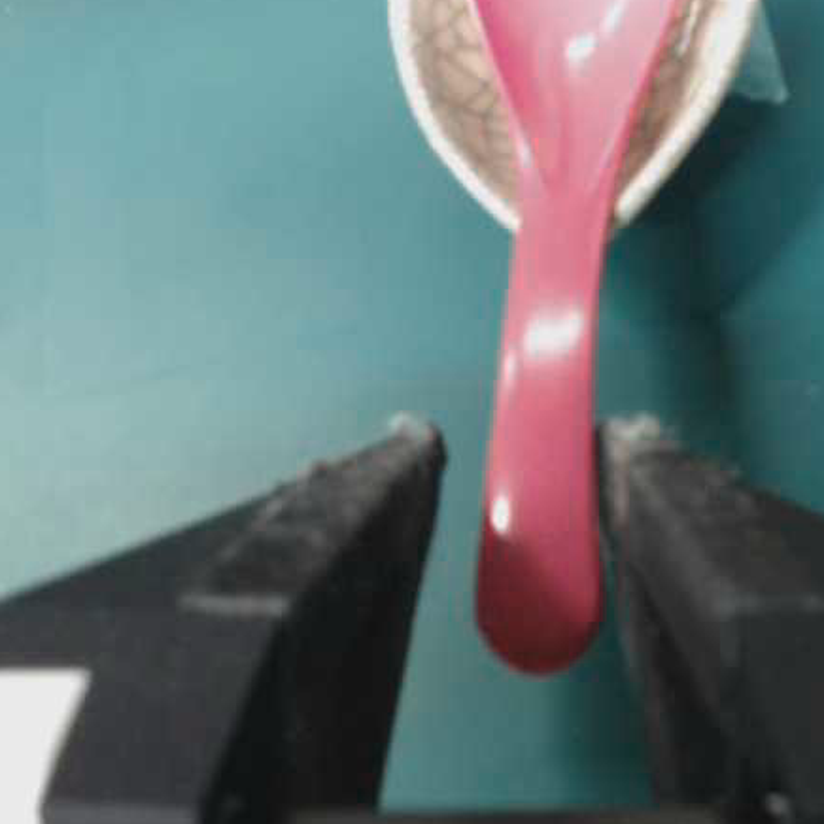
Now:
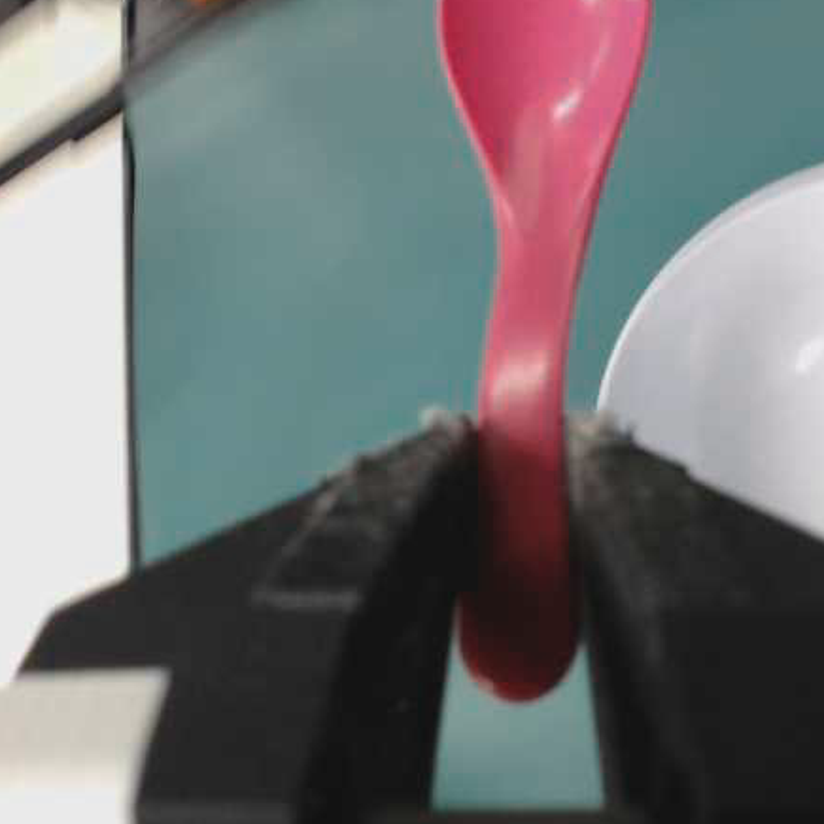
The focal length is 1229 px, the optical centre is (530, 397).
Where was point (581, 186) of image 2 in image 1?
moved
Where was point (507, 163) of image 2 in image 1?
moved
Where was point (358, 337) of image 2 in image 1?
out of view
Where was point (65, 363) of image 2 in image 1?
out of view
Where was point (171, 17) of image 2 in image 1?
out of view
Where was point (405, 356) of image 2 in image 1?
out of view
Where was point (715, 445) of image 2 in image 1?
out of view
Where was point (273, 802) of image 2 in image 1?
on the gripper
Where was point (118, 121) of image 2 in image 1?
out of view
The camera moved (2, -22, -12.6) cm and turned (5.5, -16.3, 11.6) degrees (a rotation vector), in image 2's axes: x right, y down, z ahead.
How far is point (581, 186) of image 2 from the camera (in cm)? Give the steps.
In image 1: it moved, so can't triangulate
Estimated depth ≈ 15.5 cm
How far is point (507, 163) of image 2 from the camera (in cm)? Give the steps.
In image 1: it moved, so can't triangulate
Estimated depth ≈ 16.0 cm
